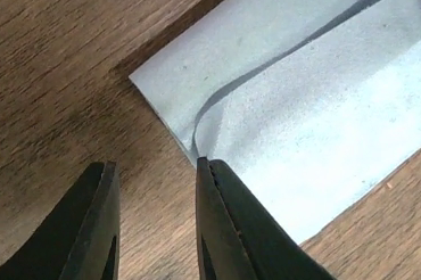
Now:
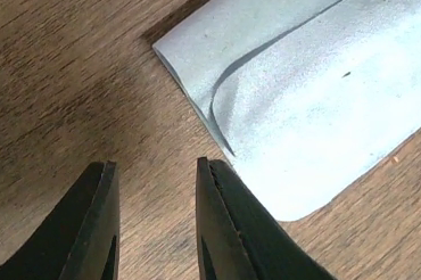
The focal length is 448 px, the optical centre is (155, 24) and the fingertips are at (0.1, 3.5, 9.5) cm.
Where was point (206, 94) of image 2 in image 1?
[188, 125]
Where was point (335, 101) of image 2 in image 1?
[325, 128]
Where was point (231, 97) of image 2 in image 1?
[215, 128]
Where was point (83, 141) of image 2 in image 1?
[58, 177]
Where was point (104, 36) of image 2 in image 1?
[78, 67]
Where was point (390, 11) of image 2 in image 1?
[389, 38]
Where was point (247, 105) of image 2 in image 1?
[232, 136]
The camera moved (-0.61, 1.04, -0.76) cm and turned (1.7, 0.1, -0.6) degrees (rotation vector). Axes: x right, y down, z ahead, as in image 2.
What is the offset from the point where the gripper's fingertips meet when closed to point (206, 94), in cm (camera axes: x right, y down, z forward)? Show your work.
In image 1: (188, 125)
Lens distortion: small
With the camera's turn undone = (188, 125) rotated by (-1.7, -0.1, 0.6) degrees = (186, 139)
Disparity in y = 139 - 94 = 45 px
Pixels from centre = 139 - 24 = 115 px
Depth = (focal length * move down - pixels from centre * move ahead) / disparity = (448 * 1.04 - 115 * (-0.76)) / 45 = (465.92 - (-87.4)) / 45 = 553.32 / 45 = 12.3 cm
Right of the camera = (x - centre x) * depth / focal length = (206 - 155) * 12.3 / 448 = 1.4 cm
Down from the camera = (y - centre y) * depth / focal length = (94 - 24) * 12.3 / 448 = 1.9 cm
Offset = (right, down, depth) - fingertips = (1.4, 1.9, 12.3) - (0.1, 3.5, 9.5) = (1.3, -1.6, 2.8) cm
Would closing now pinch that exact spot? no
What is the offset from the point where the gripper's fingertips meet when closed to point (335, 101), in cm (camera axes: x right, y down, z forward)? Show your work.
In image 1: (325, 128)
Lens distortion: small
With the camera's turn undone = (325, 128) rotated by (-1.7, -0.1, 0.6) degrees = (324, 144)
Disparity in y = 144 - 101 = 43 px
Pixels from centre = 144 - 24 = 120 px
Depth = (focal length * move down - pixels from centre * move ahead) / disparity = (448 * 1.04 - 120 * (-0.76)) / 43 = (465.92 - (-91.2)) / 43 = 557.12 / 43 = 13.0 cm
Right of the camera = (x - centre x) * depth / focal length = (335 - 155) * 13.0 / 448 = 5.2 cm
Down from the camera = (y - centre y) * depth / focal length = (101 - 24) * 13.0 / 448 = 2.2 cm
Offset = (right, down, depth) - fingertips = (5.2, 2.2, 13.0) - (0.1, 3.5, 9.5) = (5.1, -1.3, 3.5) cm
Would closing now pinch that exact spot? no
